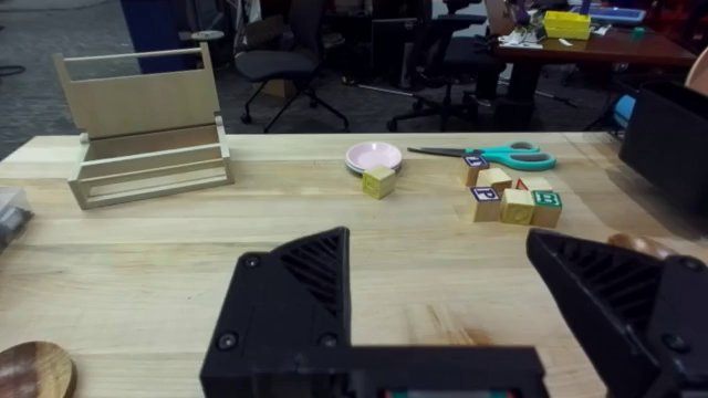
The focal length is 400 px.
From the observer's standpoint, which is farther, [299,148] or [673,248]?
[299,148]

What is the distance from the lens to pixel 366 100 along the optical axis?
3279mm

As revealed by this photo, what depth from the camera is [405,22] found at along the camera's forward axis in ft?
10.927

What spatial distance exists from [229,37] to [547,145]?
335.5 centimetres

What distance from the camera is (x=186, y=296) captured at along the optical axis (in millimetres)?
387

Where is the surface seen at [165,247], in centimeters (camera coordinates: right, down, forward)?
(-20.5, 4.8, 44.4)

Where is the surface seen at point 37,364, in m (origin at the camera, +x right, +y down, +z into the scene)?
(-0.239, 0.123, 0.307)

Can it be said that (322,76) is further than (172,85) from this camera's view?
Yes

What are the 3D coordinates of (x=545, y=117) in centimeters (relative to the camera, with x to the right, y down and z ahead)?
(152.6, -67.0, 315.5)

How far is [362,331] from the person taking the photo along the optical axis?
1.162 ft

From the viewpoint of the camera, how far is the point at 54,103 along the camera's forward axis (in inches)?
118.07

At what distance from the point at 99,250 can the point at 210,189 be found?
0.149 metres

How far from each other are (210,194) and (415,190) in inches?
10.63

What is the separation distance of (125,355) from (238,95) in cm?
315.0

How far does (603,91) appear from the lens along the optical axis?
11.604ft

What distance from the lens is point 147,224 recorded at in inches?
18.72

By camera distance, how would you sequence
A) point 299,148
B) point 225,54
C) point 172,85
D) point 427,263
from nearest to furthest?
point 427,263 → point 172,85 → point 299,148 → point 225,54

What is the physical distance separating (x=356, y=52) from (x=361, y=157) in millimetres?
3335

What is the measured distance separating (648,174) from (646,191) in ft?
0.177

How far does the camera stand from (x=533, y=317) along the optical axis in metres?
0.366

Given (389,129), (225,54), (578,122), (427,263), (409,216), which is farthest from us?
(225,54)

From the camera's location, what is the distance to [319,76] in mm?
3764

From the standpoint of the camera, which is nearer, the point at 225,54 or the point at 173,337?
the point at 173,337
